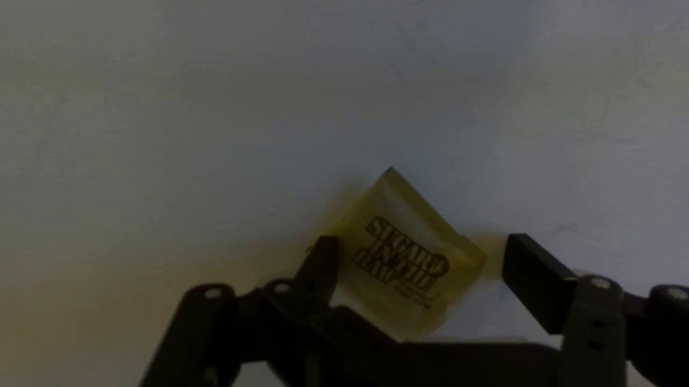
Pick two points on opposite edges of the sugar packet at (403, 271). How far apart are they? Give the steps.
Physical span: about 5.2 cm
Endpoints: (343, 216), (446, 310)
Span in the image = sqrt((446 - 343)^2 + (310 - 216)^2) = 139 px
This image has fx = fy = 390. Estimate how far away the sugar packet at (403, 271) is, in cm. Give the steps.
Distance from the camera = focal length * physical span / span in the image = 390 * 5.2 / 139 = 14.6 cm
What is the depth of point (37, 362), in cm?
16.8
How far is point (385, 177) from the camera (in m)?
0.142
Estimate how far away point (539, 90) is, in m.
0.151
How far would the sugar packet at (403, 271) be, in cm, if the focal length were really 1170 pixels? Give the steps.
Distance from the camera = focal length * physical span / span in the image = 1170 * 5.2 / 139 = 43.8 cm
